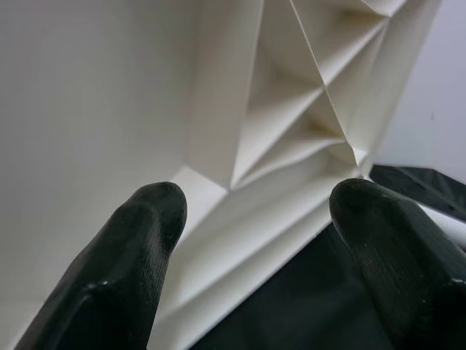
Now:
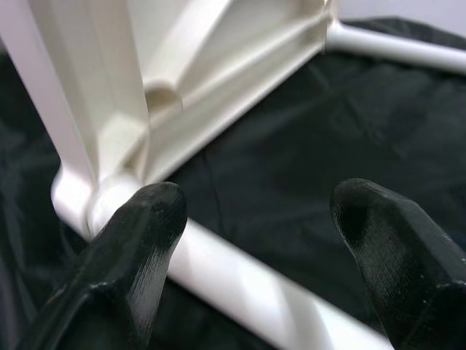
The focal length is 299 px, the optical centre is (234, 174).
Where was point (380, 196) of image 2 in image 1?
on the gripper
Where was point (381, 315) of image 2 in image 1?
on the gripper
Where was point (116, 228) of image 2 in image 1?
on the gripper
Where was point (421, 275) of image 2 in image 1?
on the gripper
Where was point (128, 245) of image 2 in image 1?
on the gripper
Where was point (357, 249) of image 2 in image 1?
on the gripper
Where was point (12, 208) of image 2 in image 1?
out of view
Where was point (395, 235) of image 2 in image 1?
on the gripper
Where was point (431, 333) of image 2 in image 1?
on the gripper
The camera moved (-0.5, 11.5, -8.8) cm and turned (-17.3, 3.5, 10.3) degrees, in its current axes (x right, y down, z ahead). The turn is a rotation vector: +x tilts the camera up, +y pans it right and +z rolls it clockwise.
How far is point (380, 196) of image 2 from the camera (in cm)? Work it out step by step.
Same point in image 1: it moves with the camera, so can't triangulate
Estimated depth ≈ 8.1 cm
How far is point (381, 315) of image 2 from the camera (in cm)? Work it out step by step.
Same point in image 1: it moves with the camera, so can't triangulate
Estimated depth ≈ 7.6 cm
